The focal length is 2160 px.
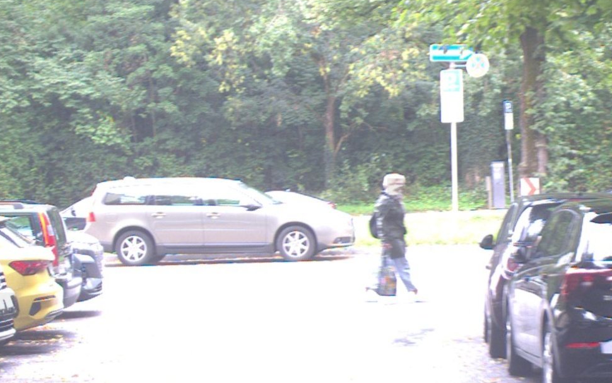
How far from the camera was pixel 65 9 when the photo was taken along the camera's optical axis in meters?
78.2

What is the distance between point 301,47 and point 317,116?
8284mm

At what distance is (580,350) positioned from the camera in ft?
46.8

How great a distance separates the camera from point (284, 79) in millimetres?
77863

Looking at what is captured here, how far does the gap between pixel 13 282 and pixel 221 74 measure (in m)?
56.6

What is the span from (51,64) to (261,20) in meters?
8.81

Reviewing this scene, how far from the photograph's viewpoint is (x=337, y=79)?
79584mm

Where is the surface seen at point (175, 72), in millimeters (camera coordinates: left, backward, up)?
(4512, -74861, 4082)

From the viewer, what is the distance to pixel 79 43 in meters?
77.9

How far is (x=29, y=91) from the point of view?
7441 centimetres

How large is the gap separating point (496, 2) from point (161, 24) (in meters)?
49.5

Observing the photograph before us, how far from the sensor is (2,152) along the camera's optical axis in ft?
244

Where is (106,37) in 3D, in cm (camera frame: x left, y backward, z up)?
(718, -7812, 551)

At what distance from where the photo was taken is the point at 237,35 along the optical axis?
78.0 meters

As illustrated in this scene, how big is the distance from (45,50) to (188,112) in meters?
5.50

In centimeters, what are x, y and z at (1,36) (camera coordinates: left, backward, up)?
(1042, -7437, 527)

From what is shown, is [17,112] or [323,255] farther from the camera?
[17,112]

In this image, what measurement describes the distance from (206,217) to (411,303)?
436 inches

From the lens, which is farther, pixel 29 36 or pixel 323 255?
pixel 29 36

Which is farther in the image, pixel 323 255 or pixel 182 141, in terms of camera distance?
pixel 182 141

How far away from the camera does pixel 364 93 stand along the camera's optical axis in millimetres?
77961
